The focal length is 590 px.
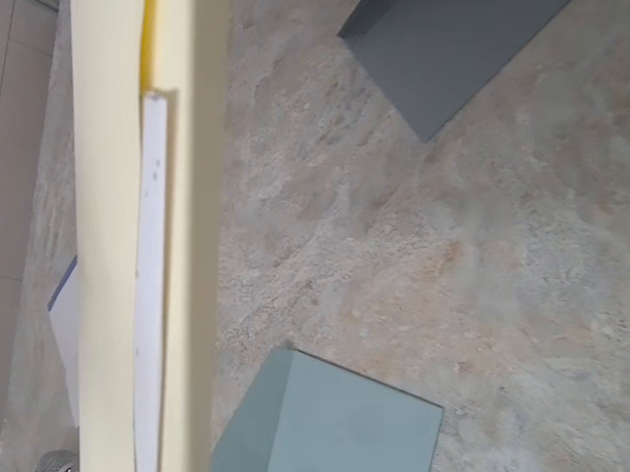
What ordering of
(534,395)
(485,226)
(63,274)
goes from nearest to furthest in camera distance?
(534,395) < (485,226) < (63,274)

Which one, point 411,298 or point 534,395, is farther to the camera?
point 411,298

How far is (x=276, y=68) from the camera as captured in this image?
1.618ft

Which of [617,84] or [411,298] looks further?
[411,298]

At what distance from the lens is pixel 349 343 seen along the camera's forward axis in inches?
16.15

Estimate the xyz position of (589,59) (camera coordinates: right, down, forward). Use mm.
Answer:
(140, -86, 354)

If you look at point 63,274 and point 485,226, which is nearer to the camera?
point 485,226

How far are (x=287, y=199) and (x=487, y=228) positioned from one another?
154 mm

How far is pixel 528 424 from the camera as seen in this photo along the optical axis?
339mm

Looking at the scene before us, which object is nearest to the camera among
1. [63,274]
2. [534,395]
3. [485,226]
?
[534,395]

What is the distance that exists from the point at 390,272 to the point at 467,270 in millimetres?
50

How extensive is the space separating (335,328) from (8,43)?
0.626m

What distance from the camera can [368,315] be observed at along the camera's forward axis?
40.6cm

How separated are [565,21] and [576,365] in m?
0.175

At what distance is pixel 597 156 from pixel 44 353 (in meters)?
0.578

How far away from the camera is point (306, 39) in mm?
479

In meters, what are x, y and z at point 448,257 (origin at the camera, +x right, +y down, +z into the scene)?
(0.075, 0.013, 0.381)

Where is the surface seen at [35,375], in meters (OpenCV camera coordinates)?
(-0.337, 0.158, 0.655)

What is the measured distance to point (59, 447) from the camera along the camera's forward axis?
0.594m

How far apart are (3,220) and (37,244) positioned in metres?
0.087

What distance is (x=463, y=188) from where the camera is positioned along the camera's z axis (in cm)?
38.3

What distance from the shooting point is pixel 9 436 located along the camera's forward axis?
0.666 m

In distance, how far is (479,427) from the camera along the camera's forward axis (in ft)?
1.155
